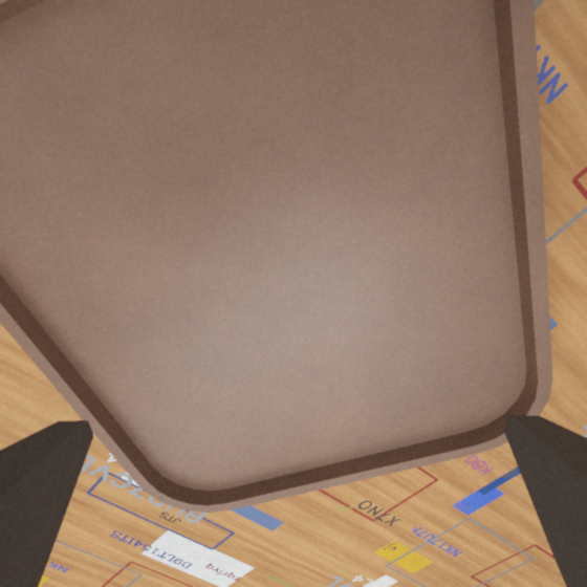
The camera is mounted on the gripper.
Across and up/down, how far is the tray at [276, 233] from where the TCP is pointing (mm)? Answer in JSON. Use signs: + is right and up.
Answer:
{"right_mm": -7, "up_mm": 33}
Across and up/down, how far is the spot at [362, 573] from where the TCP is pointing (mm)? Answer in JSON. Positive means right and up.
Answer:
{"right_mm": 41, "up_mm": -183}
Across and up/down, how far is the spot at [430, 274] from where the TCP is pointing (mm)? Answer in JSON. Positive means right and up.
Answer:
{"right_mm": 47, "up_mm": 18}
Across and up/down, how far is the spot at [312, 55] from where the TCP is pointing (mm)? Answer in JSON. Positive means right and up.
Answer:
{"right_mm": 4, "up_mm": 83}
